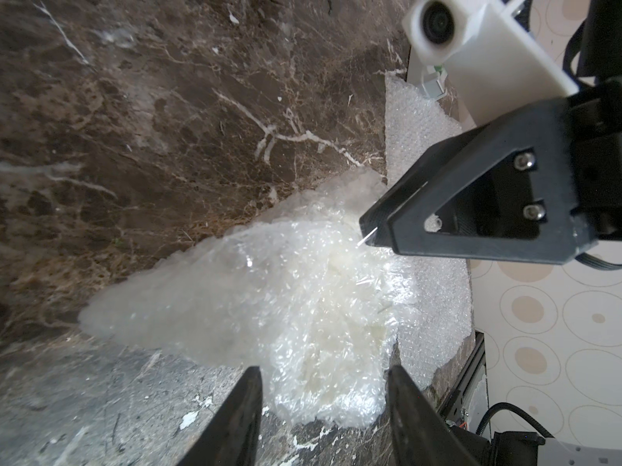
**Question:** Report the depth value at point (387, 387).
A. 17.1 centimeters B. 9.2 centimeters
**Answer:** B. 9.2 centimeters

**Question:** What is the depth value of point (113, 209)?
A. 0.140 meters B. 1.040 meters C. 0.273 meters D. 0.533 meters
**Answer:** A. 0.140 meters

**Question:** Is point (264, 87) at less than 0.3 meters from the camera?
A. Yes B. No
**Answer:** A. Yes

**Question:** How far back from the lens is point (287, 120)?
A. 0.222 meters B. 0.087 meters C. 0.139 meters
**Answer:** A. 0.222 meters

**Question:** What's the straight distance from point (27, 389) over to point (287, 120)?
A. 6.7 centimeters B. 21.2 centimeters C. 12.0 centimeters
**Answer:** B. 21.2 centimeters

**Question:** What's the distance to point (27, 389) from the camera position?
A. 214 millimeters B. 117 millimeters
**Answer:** B. 117 millimeters

